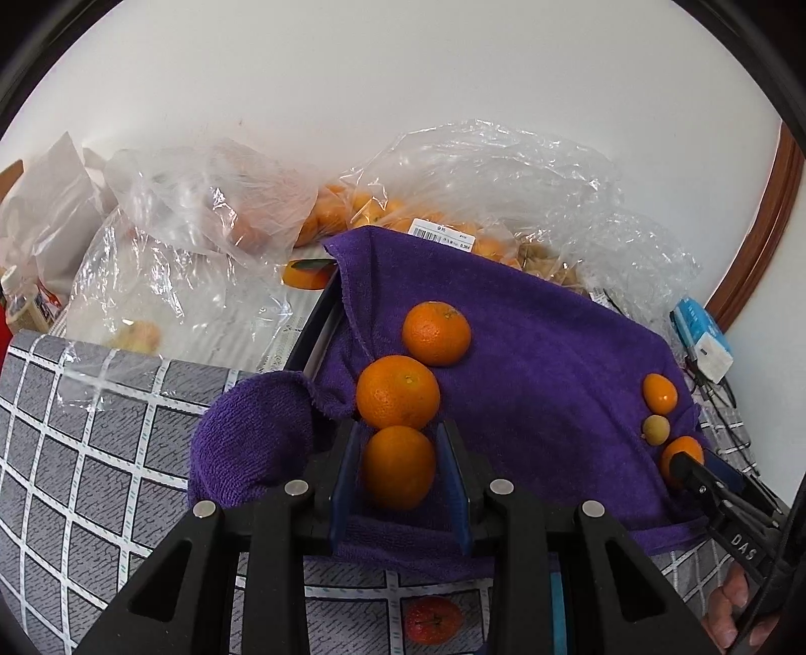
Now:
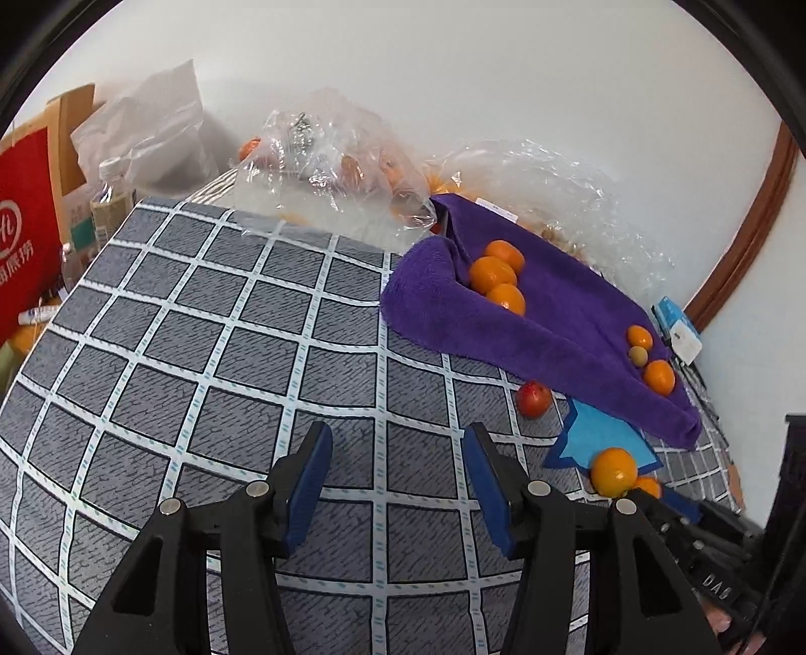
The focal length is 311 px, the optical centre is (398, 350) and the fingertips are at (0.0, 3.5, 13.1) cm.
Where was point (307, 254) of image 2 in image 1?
[129, 406]
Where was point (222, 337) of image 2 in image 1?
[65, 533]
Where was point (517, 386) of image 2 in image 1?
[416, 595]
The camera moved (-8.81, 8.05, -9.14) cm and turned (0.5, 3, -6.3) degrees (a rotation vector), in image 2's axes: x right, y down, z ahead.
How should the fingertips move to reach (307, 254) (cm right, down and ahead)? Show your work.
In image 1: (129, 406)
Lens distortion: too large to triangulate
Depth by eye ≈ 19.9 cm
Right of the camera ≈ -6.2 cm
Down from the camera ≈ -6.5 cm
From the fingertips = (right, down, depth) - fingertips = (-6.2, -6.5, 19.9) - (0.0, 3.5, 13.1) = (-6.2, -10.0, 6.8) cm
If I closed now, would that point be between the fingertips? no
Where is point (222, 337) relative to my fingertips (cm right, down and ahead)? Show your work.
In image 1: (65, 533)
Lens distortion: too large to triangulate
Depth by eye ≈ 14.2 cm
Right of the camera ≈ -9.0 cm
Down from the camera ≈ -0.7 cm
From the fingertips = (right, down, depth) - fingertips = (-9.0, -0.7, 14.2) - (0.0, 3.5, 13.1) = (-9.0, -4.2, 1.1) cm
If I closed now, would that point be between the fingertips? no
